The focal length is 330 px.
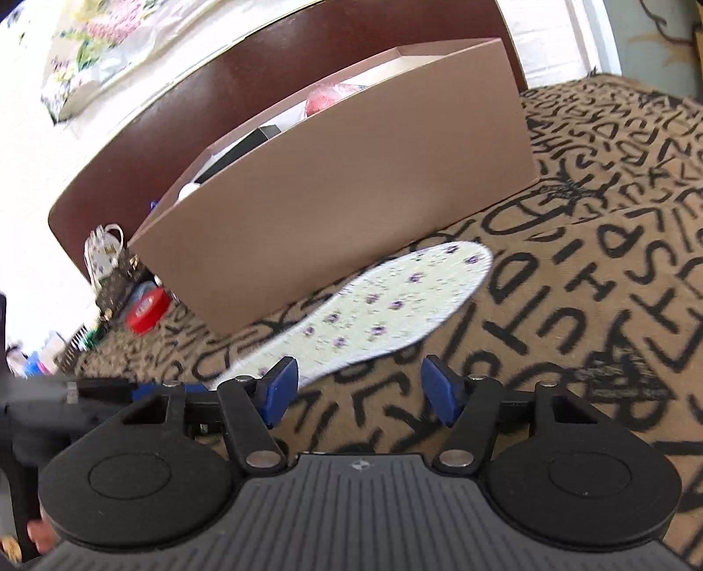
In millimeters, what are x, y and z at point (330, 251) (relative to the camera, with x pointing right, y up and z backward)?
(-22, 25, -231)

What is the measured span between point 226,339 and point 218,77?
0.348 metres

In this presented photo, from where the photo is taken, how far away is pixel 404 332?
0.606 feet

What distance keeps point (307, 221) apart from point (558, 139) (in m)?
0.258

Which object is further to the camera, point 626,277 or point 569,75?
point 569,75

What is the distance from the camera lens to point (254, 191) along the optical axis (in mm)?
190

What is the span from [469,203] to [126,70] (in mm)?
510

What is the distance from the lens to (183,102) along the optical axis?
358 millimetres

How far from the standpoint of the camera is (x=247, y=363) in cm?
22.6

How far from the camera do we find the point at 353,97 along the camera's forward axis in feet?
0.538

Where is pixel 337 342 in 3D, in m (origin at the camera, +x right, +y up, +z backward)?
(-0.015, -0.034, -0.202)

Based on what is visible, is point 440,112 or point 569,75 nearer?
point 440,112

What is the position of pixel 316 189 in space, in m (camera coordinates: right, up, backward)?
(-0.028, 0.061, -0.198)

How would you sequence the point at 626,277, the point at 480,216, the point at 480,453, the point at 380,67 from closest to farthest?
1. the point at 480,453
2. the point at 626,277
3. the point at 480,216
4. the point at 380,67

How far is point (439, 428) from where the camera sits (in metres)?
0.135

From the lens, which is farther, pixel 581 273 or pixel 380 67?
pixel 380 67

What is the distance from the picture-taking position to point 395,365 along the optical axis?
0.563 ft

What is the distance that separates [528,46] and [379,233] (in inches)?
19.26

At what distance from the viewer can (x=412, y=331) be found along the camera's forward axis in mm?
182

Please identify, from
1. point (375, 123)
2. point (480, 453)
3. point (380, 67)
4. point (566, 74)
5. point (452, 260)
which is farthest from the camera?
point (566, 74)

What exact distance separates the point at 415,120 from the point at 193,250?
0.170 meters

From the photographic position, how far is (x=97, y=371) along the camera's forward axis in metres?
0.347

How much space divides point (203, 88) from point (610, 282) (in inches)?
19.33
